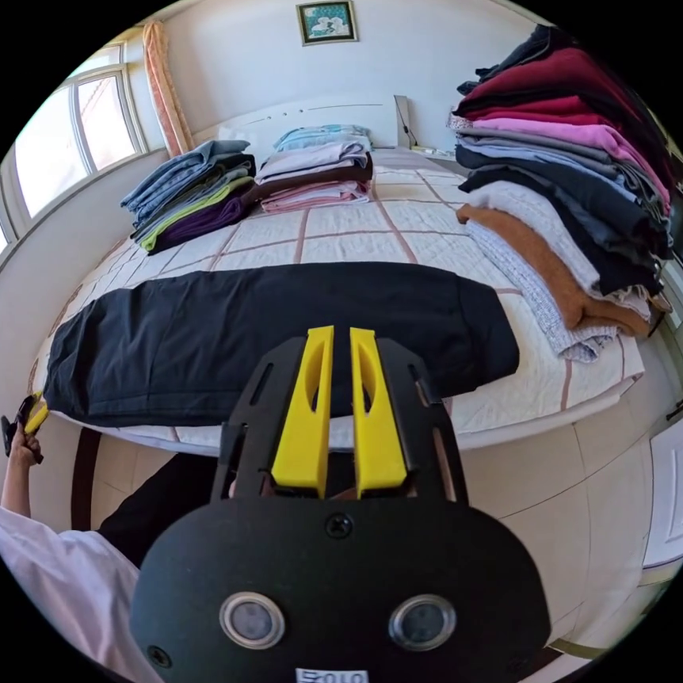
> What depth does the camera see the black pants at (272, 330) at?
26.2 centimeters
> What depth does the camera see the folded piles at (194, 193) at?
48.3 centimeters
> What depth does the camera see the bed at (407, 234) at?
41.3 centimeters
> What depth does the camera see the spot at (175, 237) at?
55.2 centimeters
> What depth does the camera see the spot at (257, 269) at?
32.5 centimeters
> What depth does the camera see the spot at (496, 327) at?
21.4 centimeters
